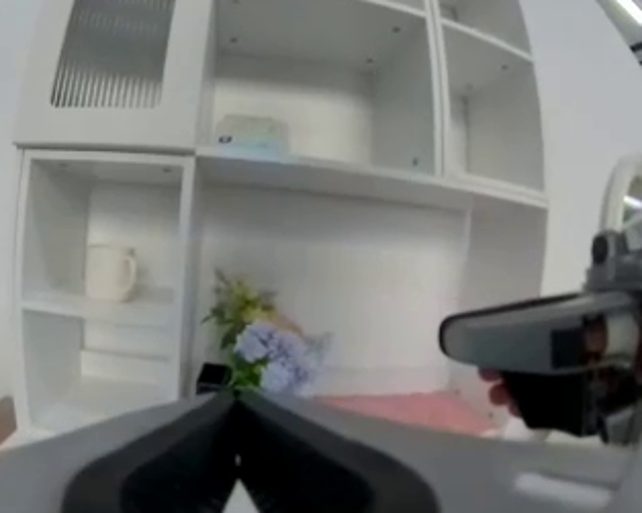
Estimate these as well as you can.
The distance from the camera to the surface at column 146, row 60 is 35.3 cm.
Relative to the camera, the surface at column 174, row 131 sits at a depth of 37.3 cm.
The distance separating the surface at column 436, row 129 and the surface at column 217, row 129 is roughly 38.2 cm.
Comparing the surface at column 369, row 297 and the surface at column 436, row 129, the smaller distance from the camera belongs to the surface at column 436, row 129.
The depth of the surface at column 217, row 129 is 51.1 cm.
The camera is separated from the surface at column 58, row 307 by 34.9 cm.
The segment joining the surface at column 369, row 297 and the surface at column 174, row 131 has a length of 57.0 cm.
